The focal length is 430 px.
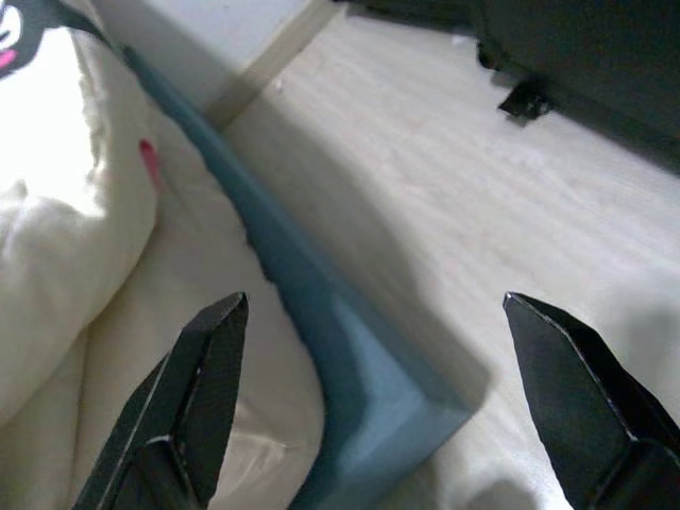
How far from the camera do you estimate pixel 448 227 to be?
2.207 feet

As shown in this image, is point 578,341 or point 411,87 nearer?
point 578,341

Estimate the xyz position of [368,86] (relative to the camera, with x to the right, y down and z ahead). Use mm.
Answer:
(61, -344, 900)

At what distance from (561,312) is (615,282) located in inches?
21.23

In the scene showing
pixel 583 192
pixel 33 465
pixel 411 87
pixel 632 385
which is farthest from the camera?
pixel 411 87

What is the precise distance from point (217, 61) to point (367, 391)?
859mm

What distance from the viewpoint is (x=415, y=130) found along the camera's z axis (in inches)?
31.36

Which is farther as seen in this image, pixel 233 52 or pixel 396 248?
pixel 233 52

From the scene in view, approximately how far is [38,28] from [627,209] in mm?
705

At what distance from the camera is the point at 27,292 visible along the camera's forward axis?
0.213 meters

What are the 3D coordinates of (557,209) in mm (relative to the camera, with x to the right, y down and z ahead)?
(315, -57, 612)

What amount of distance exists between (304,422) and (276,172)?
2.178 feet

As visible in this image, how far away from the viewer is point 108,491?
6.1 cm

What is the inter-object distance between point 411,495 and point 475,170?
0.489 m

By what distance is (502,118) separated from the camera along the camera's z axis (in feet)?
2.367

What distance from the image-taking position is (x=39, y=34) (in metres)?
0.381

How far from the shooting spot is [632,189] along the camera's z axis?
22.61 inches

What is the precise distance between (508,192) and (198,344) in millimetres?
652

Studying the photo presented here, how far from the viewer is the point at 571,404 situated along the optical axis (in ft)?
0.264

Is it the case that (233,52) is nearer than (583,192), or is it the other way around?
(583,192)

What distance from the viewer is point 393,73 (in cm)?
88.0

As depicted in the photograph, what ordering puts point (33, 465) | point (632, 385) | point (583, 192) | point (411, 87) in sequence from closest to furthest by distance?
point (632, 385) < point (33, 465) < point (583, 192) < point (411, 87)

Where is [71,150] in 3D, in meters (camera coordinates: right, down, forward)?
(-0.175, -0.064, 0.277)
